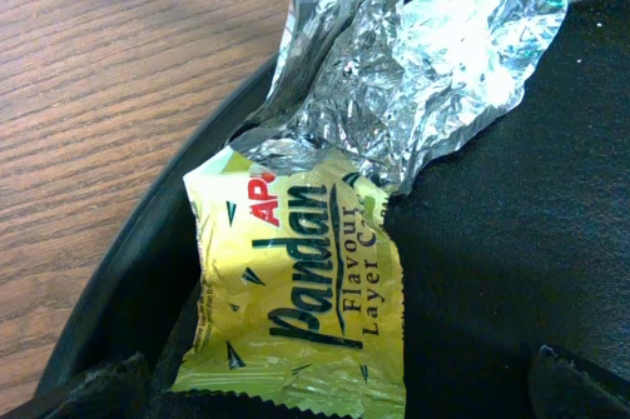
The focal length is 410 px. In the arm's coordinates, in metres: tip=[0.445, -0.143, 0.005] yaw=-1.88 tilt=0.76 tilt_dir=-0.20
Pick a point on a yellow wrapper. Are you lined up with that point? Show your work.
Yellow wrapper: at (297, 343)
Where the gripper would land, going straight down: (337, 369)
Offset right in the image: about -0.007 m
Offset up in the image: about 0.005 m
Image right, in the arm's axes = (cos(yaw), sin(yaw)) = (cos(-1.88), sin(-1.88)) = (-0.304, -0.953)
Image up, in the arm's axes = (-sin(yaw), cos(yaw)) = (0.953, -0.304)
Move = offset right * image right + offset up * image up = -0.007 * (-0.304, -0.953) + 0.005 * (0.953, -0.304) = (0.007, 0.005) m
Target = tip + move = (0.445, -0.143) + (0.007, 0.005) = (0.452, -0.138) m
Length of the move = sqrt(0.007^2 + 0.005^2) = 0.009 m
Lined up (within 0.02 m)? 0.009 < 0.02, so yes
